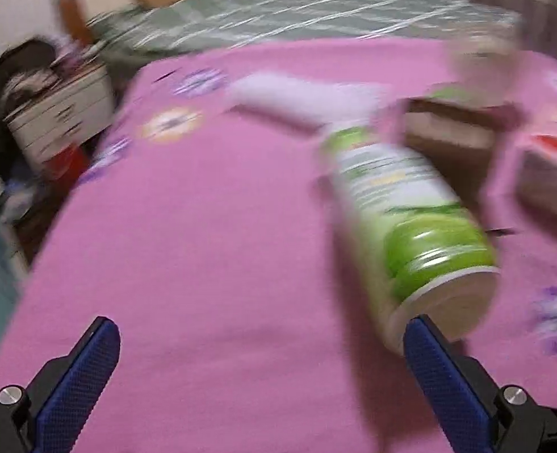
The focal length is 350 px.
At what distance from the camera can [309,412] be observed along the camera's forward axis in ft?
0.44

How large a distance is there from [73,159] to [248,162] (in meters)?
1.62

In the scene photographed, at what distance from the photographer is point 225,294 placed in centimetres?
18.3

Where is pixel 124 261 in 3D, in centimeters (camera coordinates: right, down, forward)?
(-9.8, 2.2, 20.6)

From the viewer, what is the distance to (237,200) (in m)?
0.23

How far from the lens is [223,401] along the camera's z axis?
141mm

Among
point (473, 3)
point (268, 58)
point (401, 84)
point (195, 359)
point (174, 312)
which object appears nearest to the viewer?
point (195, 359)

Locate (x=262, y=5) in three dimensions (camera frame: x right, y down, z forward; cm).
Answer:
(-7.8, -128.5, 174.2)

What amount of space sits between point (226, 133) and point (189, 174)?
61 millimetres

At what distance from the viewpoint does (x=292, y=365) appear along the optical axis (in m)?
0.15

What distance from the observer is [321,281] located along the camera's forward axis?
0.18 m

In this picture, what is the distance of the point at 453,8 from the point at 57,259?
82.85 inches

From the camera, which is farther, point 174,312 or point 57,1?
point 57,1

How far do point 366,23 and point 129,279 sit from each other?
55.03 inches

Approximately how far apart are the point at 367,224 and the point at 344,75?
27.8cm

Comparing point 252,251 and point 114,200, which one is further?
point 114,200

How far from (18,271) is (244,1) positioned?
195.5 centimetres

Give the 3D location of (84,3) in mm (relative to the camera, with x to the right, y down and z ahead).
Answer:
(-1169, -1378, 1576)

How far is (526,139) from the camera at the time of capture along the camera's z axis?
7.51 inches

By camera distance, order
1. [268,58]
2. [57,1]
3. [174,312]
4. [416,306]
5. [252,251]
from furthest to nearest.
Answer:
[57,1]
[268,58]
[252,251]
[174,312]
[416,306]

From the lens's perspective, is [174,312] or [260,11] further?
[260,11]

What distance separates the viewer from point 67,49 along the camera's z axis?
5.099ft

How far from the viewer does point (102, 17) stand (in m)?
1.68
